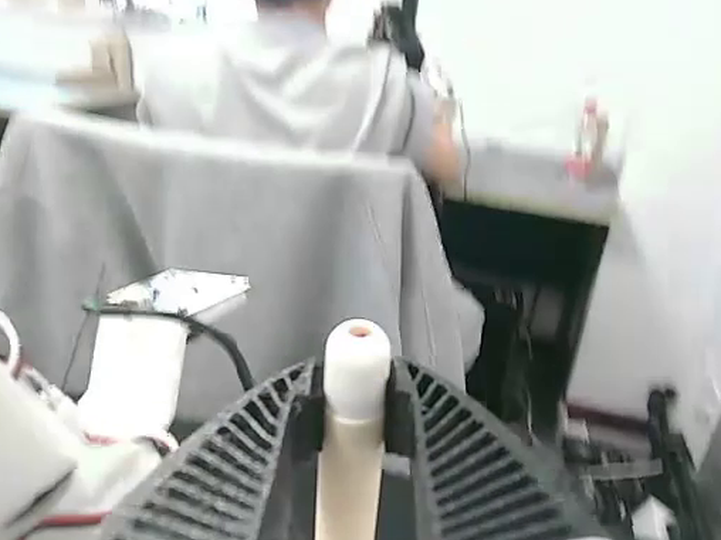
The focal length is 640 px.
* **3D dist the surface at x=493, y=457 to the cream stick at x=347, y=493:** 2 inches
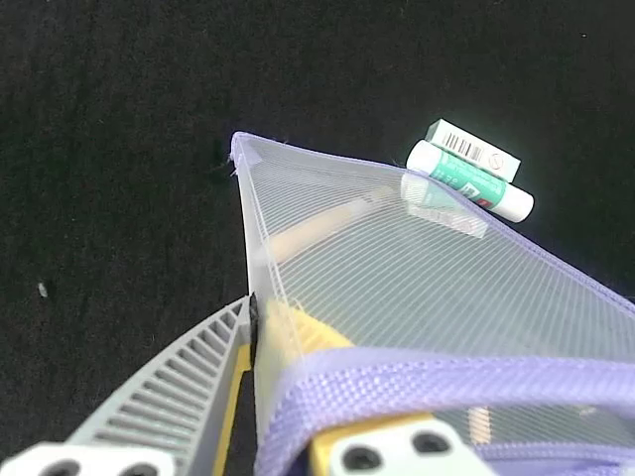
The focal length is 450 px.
* **3D dist the green-and-white glue stick at x=466, y=180 to the wooden pencil at x=317, y=231:** 5 inches
